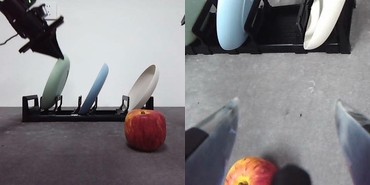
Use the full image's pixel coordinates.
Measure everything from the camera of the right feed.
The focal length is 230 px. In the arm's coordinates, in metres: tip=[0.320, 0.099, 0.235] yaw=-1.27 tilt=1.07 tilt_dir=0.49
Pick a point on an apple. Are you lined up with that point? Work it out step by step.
Apple: pixel (250, 171)
Going straight down, the gripper lands at: (340, 184)
Error right in the picture ≈ -0.101 m
Error up in the picture ≈ 0.008 m
Picture right, in the arm's axes = (cos(yaw), sin(yaw)) = (cos(-1.27), sin(-1.27)) = (0.296, -0.955)
Picture up, in the arm's axes = (-sin(yaw), cos(yaw)) = (0.955, 0.296)
Move = error right × picture right + error up × picture up = -0.101 × (0.296, -0.955) + 0.008 × (0.955, 0.296) = (-0.022, 0.099) m
Goal = tip + move = (0.320, 0.099) + (-0.022, 0.099) = (0.298, 0.198) m
Distance to move = √((-0.022)² + 0.099²) = 0.101 m
Lined up (within 0.02 m)? 0.101 ≥ 0.02, so no
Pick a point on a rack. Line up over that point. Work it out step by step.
Rack: pixel (274, 26)
Going straight down, the gripper lands at: (340, 184)
Error right in the picture ≈ -0.096 m
Error up in the picture ≈ 0.303 m
Picture right, in the arm's axes = (cos(yaw), sin(yaw)) = (cos(-1.27), sin(-1.27)) = (0.296, -0.955)
Picture up, in the arm's axes = (-sin(yaw), cos(yaw)) = (0.955, 0.296)
Move = error right × picture right + error up × picture up = -0.096 × (0.296, -0.955) + 0.303 × (0.955, 0.296) = (0.261, 0.181) m
Goal = tip + move = (0.320, 0.099) + (0.261, 0.181) = (0.581, 0.280) m
Distance to move = √(0.261² + 0.181²) = 0.318 m
Lined up already (within 0.02 m)? 0.318 ≥ 0.02, so no
